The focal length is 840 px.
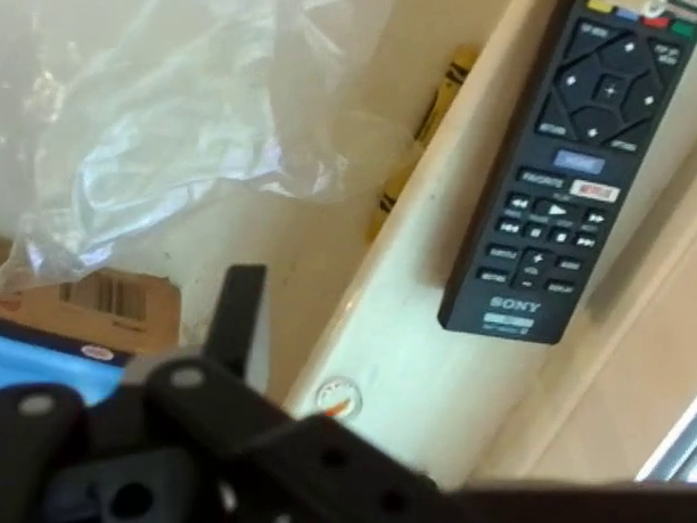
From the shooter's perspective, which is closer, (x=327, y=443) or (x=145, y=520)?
(x=327, y=443)

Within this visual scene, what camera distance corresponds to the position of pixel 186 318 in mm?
359

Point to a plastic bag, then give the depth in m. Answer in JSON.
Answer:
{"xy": [189, 58], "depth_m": 0.234}

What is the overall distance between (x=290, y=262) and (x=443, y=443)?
98 mm

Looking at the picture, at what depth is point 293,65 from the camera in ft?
0.889

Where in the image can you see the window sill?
[424, 382]

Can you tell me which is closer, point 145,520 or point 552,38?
point 145,520

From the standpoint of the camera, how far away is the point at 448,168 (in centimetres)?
26.9

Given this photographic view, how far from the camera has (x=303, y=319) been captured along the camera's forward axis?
370 mm

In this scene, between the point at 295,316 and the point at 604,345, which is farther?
the point at 295,316

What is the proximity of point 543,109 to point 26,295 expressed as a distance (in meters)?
0.187

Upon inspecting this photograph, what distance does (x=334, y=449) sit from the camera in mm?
94

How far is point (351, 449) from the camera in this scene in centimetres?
9.4

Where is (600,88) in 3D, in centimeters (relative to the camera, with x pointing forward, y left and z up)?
(24.5, -7.4, 5.1)

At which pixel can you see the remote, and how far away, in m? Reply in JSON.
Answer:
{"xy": [564, 185], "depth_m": 0.261}

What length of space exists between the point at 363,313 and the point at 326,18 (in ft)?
0.331

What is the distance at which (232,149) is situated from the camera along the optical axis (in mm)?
248

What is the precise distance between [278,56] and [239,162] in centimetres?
3.4

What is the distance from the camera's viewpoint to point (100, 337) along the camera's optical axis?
0.295 meters

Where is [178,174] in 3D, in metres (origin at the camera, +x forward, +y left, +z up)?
(0.248, 0.051, 0.026)
